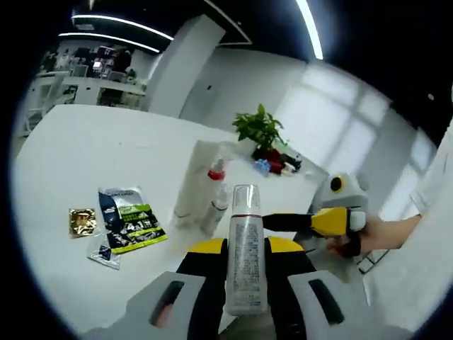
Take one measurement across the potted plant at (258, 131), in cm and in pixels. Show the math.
Physical size ≈ 29.0 cm
Endpoints: (252, 114), (267, 151)
Apparent size = √((267 − 252)² + (151 − 114)²) = 40 px
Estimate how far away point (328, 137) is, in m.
1.93
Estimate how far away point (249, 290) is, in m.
0.08
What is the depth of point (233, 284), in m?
0.08
